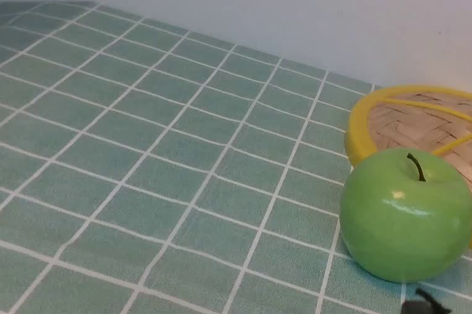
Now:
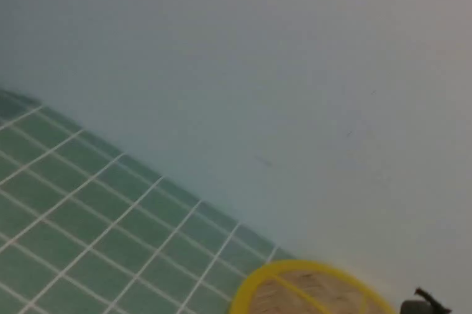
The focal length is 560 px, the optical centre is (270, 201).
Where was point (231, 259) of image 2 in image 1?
[331, 100]
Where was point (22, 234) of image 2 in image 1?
[118, 102]
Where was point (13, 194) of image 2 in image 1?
[97, 73]
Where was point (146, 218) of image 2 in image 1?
[233, 78]
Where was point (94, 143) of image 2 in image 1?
[158, 27]
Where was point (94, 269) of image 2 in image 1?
[199, 121]
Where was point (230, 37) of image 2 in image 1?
out of view
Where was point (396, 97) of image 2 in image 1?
out of view
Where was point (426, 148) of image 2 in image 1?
out of view
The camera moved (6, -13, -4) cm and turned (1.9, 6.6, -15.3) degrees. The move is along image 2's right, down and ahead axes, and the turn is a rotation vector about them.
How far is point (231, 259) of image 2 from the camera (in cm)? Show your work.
In image 1: (331, 100)
Lens distortion: small
With the camera's turn undone = (331, 100) rotated by (-1.9, -6.6, 15.3) degrees = (289, 131)
Shift in y = 131 − 259 = -128 px
Pixels from centre = 131 − 201 = -70 px
Depth = (focal length × move down − pixels from centre × move ahead) / shift = (560 × (-13) − (-70) × (-4)) / (-128) = (-7280 − 280) / (-128) = -7560 / (-128) = 59.1 cm
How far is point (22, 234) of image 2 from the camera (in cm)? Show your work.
In image 1: (118, 102)
Lens distortion: small
With the camera's turn undone = (118, 102) rotated by (-1.9, -6.6, 15.3) degrees = (79, 71)
Shift in y = 71 − 234 = -163 px
Pixels from centre = 71 − 201 = -130 px
Depth = (focal length × move down − pixels from centre × move ahead) / shift = (560 × (-13) − (-130) × (-4)) / (-163) = (-7280 − 520) / (-163) = -7800 / (-163) = 47.9 cm
